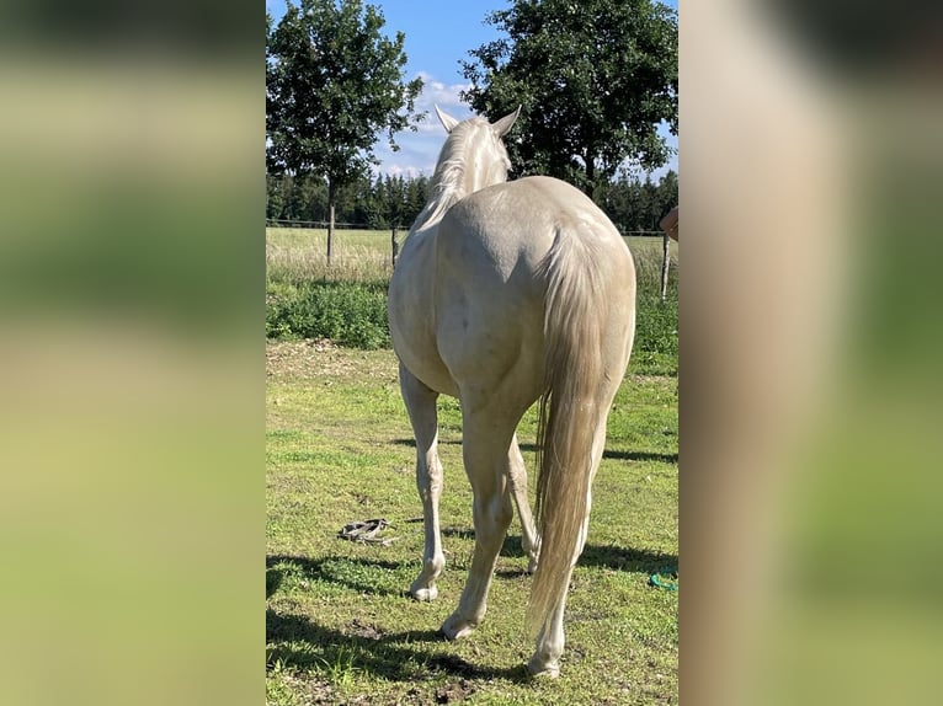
how wide the horse at <511, 352> is? 72 centimetres
